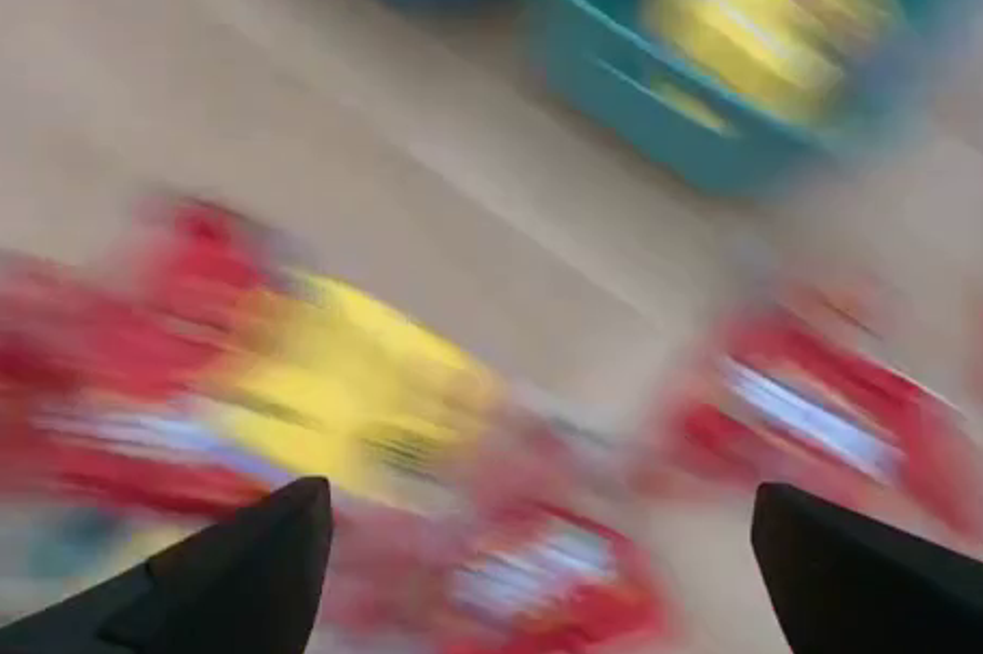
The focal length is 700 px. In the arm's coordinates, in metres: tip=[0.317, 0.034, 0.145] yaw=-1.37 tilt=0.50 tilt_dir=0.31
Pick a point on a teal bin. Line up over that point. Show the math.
Teal bin: at (603, 63)
Where the gripper would land: (532, 487)
Gap right in the image ≈ 0.028 m
Gap up in the image ≈ 0.152 m
Image right, in the arm's axes = (cos(yaw), sin(yaw)) = (cos(-1.37), sin(-1.37)) = (0.199, -0.980)
Image up, in the arm's axes = (-sin(yaw), cos(yaw)) = (0.980, 0.199)
Move = gap right · image right + gap up · image up = 0.028 · (0.199, -0.980) + 0.152 · (0.980, 0.199) = (0.155, 0.003) m
Target = tip + move = (0.317, 0.034) + (0.155, 0.003) = (0.472, 0.037) m
Distance to move = √(0.155² + 0.003²) = 0.155 m
Already lined up (within 0.02 m)? 0.155 ≥ 0.02, so no
